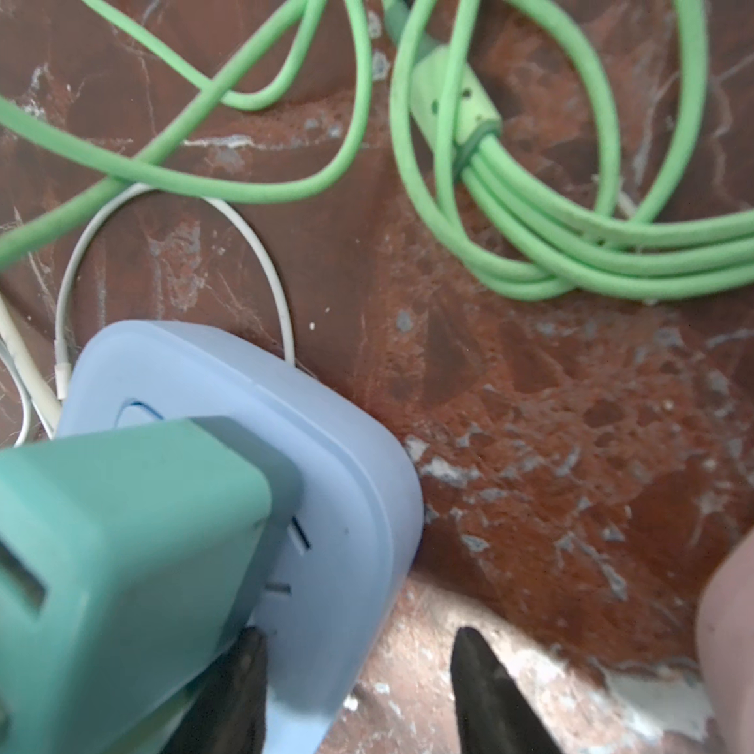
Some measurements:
Q1. From the camera's perspective, is 'to the left of the blue socket at pixel (340, 488)' a wrong description of where the teal plug at pixel (97, 542) is? Return JSON.
A1. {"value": "no"}

Q2. If I want a cropped picture showing the blue socket at pixel (340, 488) without the teal plug at pixel (97, 542), should I cut from the left or right side? Return JSON.
A2. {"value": "left"}

